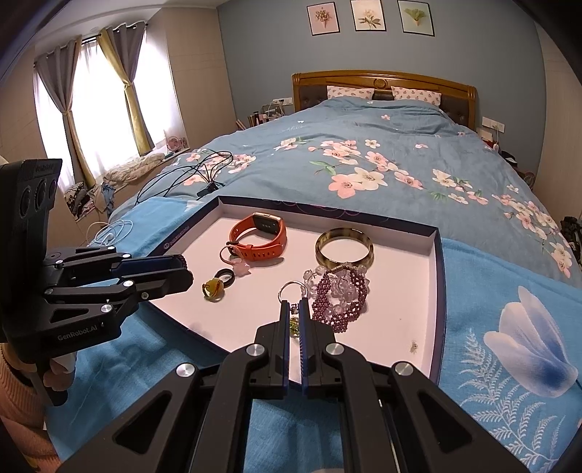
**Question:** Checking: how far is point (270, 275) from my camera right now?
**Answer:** 22.3 centimeters.

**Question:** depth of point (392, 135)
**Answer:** 89.5 centimeters.

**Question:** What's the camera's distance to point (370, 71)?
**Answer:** 144.3 centimeters.

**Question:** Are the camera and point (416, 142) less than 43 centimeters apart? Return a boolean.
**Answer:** False

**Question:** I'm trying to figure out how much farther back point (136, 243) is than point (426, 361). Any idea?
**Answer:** 17.8 centimeters.

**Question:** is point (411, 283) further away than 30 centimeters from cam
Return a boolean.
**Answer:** False

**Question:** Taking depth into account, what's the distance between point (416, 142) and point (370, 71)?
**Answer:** 128.1 centimeters.

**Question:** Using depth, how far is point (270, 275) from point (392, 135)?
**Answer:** 102.4 centimeters.

